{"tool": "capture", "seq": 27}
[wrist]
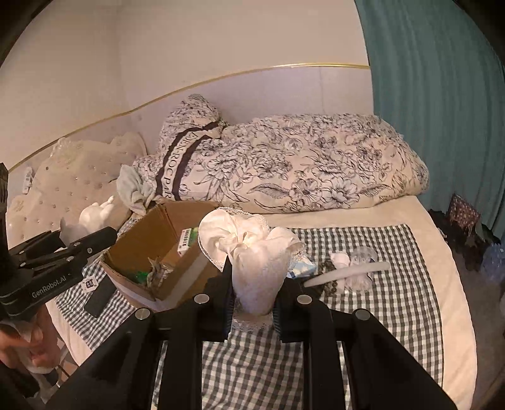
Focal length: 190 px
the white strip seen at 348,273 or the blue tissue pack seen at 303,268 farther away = the blue tissue pack
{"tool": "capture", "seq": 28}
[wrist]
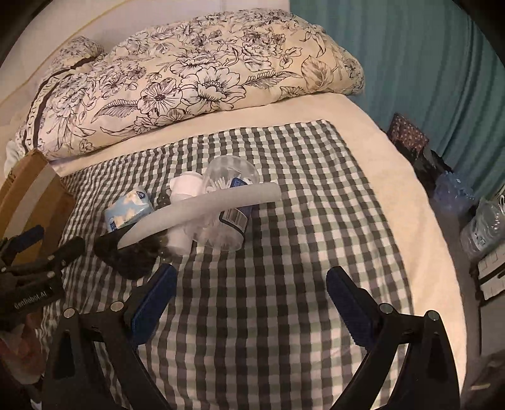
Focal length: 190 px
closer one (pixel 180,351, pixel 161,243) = pixel 180,351
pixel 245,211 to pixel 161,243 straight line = 0.09 meters
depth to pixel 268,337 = 0.15 meters
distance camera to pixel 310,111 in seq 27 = 1.09 meters
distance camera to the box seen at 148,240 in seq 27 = 0.49 meters
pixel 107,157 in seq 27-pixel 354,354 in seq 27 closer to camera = pixel 354,354 in seq 27
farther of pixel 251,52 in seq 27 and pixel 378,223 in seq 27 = pixel 251,52 in seq 27
